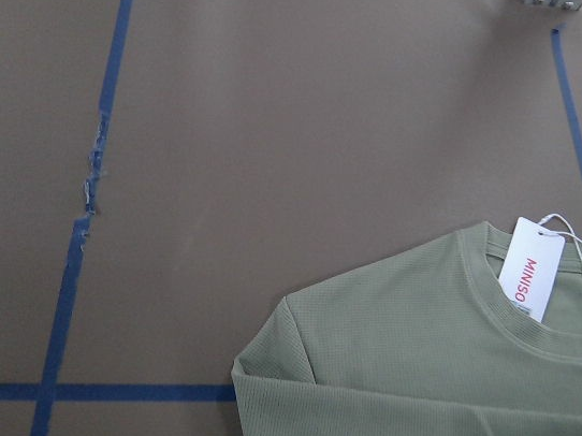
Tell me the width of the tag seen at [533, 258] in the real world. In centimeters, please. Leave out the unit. 4.0
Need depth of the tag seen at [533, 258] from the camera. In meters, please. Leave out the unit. 0.387
